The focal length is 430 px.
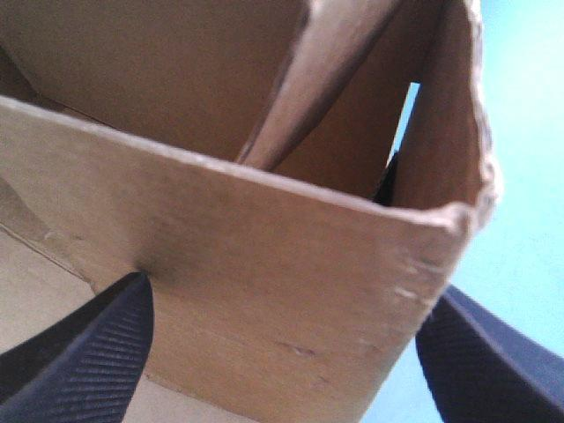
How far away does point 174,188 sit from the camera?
8.4 cm

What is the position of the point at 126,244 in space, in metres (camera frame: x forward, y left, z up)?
(0.112, 0.040, -0.014)

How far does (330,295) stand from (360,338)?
0.018 meters

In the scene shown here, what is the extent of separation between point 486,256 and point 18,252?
26.6cm

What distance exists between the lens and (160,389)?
0.680 feet

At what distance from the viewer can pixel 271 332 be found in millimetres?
119

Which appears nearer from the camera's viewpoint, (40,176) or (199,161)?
(199,161)

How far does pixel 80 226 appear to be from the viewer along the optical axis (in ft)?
0.376

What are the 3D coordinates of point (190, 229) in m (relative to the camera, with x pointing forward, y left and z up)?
(0.094, 0.019, -0.008)

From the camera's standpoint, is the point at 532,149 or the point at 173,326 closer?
the point at 173,326

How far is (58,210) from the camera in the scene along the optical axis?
0.369 feet

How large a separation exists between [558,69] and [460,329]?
329 mm

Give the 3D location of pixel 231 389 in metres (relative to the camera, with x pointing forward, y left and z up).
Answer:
(0.175, 0.020, -0.080)

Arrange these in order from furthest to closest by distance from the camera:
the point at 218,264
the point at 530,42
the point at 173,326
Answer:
the point at 530,42, the point at 173,326, the point at 218,264

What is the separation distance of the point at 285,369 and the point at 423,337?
0.046 metres

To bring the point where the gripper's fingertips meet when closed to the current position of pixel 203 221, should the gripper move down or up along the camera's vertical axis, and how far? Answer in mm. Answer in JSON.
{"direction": "up", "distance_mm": 26}

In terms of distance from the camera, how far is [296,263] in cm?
8.8

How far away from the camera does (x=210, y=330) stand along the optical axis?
0.134 meters

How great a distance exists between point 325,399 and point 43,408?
100mm

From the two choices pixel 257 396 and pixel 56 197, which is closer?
pixel 56 197

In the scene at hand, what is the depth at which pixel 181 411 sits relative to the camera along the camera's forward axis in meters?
0.201

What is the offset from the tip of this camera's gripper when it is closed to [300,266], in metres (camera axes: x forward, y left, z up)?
(-0.034, -0.003, 0.017)

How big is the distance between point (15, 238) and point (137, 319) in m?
0.189

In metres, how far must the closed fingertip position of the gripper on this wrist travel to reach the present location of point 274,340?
0.010

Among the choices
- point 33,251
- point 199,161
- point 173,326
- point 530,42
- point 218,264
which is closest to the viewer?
point 199,161

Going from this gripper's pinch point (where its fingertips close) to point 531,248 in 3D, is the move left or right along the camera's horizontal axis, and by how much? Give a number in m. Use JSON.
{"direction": "right", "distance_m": 0.142}

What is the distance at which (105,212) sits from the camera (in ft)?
0.338
